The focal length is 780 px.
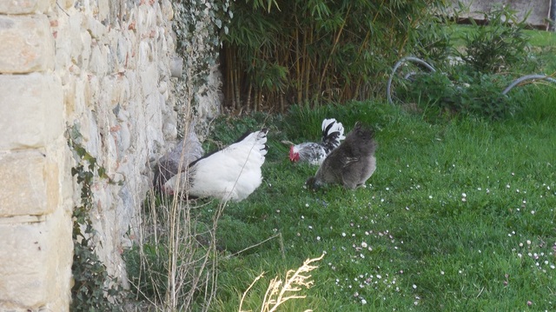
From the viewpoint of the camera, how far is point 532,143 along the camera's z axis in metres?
7.97

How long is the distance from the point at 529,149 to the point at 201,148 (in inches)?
129

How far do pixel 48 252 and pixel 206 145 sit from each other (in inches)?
191

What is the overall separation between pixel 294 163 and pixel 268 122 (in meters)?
1.35

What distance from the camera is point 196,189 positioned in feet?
20.2

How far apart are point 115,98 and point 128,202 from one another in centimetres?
69

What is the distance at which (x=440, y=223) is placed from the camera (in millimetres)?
5680

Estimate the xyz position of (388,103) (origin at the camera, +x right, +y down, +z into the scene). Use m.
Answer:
(1.28, -0.60, 9.01)

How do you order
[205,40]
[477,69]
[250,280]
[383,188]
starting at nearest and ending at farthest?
[250,280] → [383,188] → [205,40] → [477,69]

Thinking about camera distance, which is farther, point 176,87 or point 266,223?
point 176,87

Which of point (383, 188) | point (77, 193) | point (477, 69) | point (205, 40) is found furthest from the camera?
point (477, 69)

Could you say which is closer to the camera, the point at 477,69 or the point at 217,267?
the point at 217,267

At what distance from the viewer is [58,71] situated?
3.16 m

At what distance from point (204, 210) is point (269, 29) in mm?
3253

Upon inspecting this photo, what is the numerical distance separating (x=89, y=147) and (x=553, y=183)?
426 centimetres

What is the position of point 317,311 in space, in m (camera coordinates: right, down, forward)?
(0.21, 0.81, 4.07)

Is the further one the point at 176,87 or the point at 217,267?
the point at 176,87

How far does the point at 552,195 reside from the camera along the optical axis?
20.4 feet

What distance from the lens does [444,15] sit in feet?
31.3

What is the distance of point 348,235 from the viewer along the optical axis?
550 cm

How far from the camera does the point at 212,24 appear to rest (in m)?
8.03

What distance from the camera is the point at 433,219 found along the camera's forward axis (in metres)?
5.81

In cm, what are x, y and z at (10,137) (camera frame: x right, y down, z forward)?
(-98, -7, 287)
